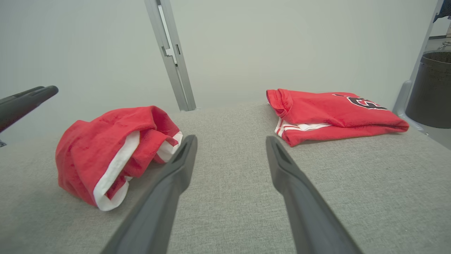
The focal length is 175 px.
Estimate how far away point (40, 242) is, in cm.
19.6
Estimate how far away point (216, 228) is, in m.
0.188
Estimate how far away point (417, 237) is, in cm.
15.4
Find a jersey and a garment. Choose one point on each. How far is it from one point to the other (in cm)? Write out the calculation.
Jersey: at (327, 113), depth ≈ 31.5 cm
Garment: at (106, 148), depth ≈ 19.9 cm
Offset in the image plane ≈ 32.6 cm
Depth offset = 31.5 - 19.9 = 11.6 cm
Distance = sqrt(offset in the image plane^2 + depth offset^2) = sqrt(32.6^2 + 11.6^2) = 34.6 cm
